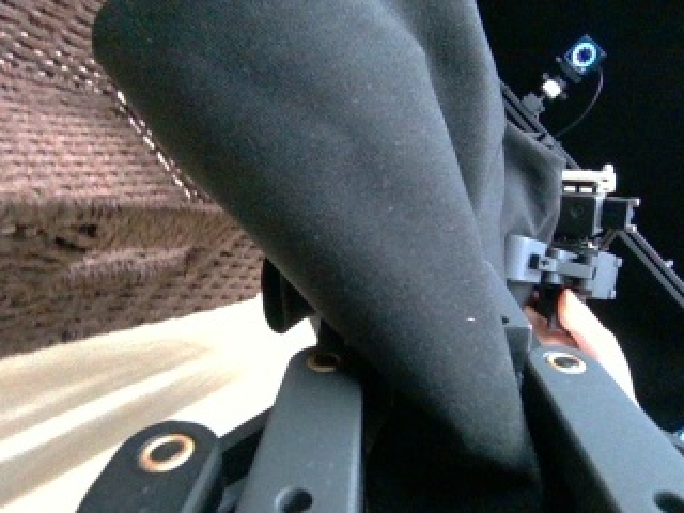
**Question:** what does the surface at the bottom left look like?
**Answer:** pale cream with light brown streaks

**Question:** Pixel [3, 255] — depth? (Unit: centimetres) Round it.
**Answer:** About 17 cm.

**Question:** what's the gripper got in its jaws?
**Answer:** a piece of dark cloth

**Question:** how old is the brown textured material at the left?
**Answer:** can't tell its age from a photo

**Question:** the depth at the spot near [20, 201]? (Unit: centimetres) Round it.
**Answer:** Maybe 16 cm.

